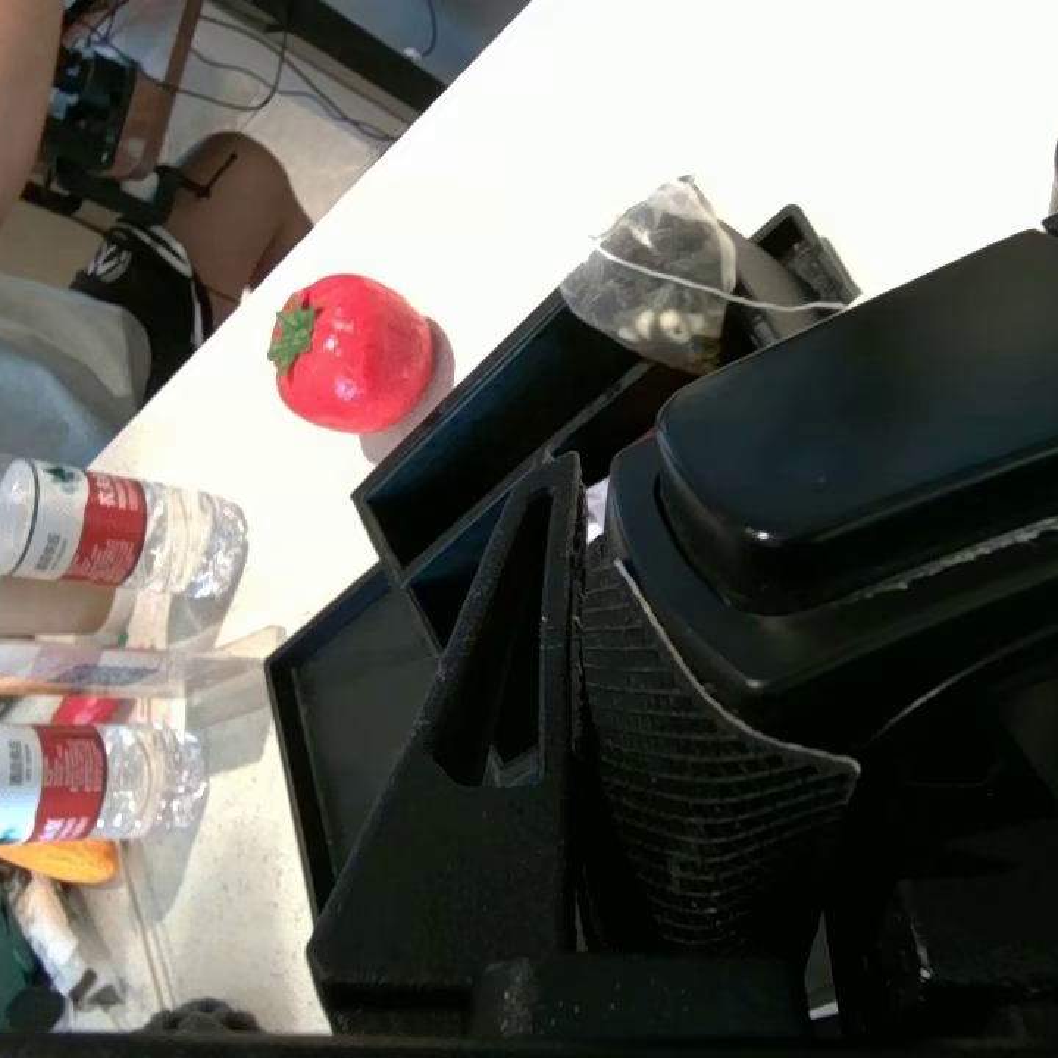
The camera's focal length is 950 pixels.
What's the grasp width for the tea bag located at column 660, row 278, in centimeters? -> 4.4 centimeters
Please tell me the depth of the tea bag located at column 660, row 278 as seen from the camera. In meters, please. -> 0.263 meters
